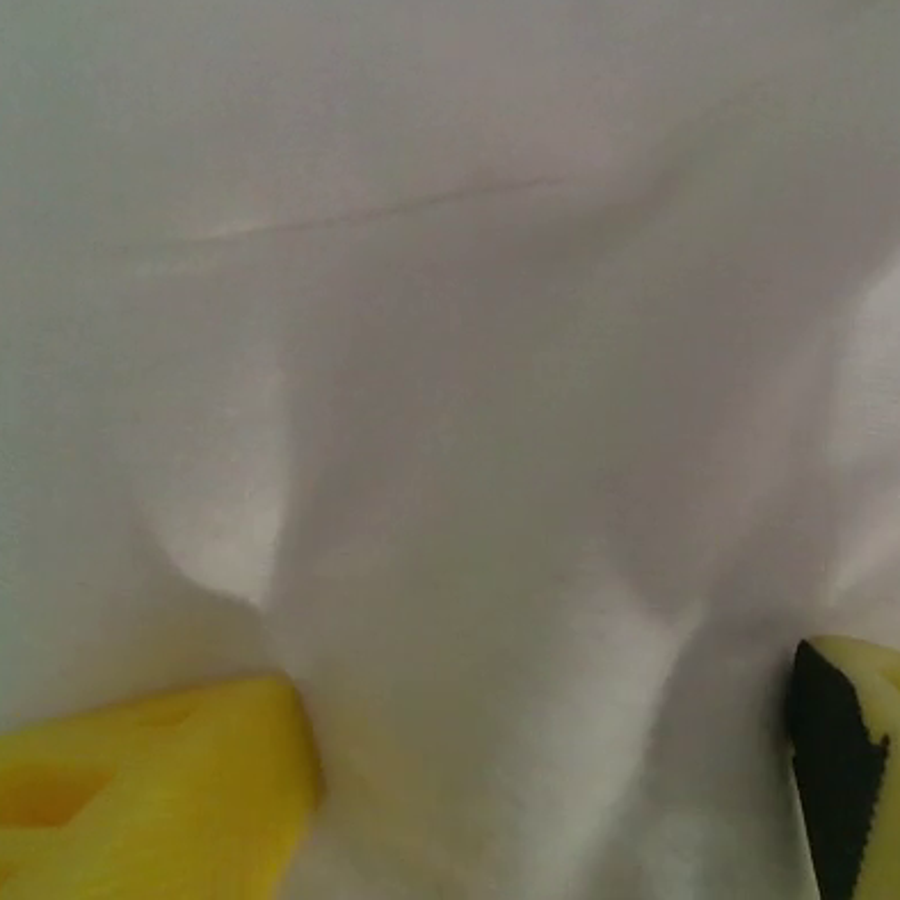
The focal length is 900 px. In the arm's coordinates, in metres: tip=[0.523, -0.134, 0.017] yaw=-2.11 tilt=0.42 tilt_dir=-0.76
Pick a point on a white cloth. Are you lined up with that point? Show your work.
White cloth: pixel (533, 489)
Spot straight below the gripper: (532, 686)
Error right in the picture ≈ 0.000 m
Error up in the picture ≈ 0.021 m
Picture right, in the arm's axes = (cos(yaw), sin(yaw)) = (cos(-2.11), sin(-2.11)) = (-0.513, -0.858)
Picture up, in the arm's axes = (-sin(yaw), cos(yaw)) = (0.858, -0.513)
Move = error right × picture right + error up × picture up = 0.000 × (-0.513, -0.858) + 0.021 × (0.858, -0.513) = (0.018, -0.011) m
New position = tip + move = (0.523, -0.134) + (0.018, -0.011) = (0.541, -0.145) m
Distance to move = √(0.018² + (-0.011)²) = 0.021 m
Lined up (within 0.02 m)? 0.021 ≥ 0.02, so no
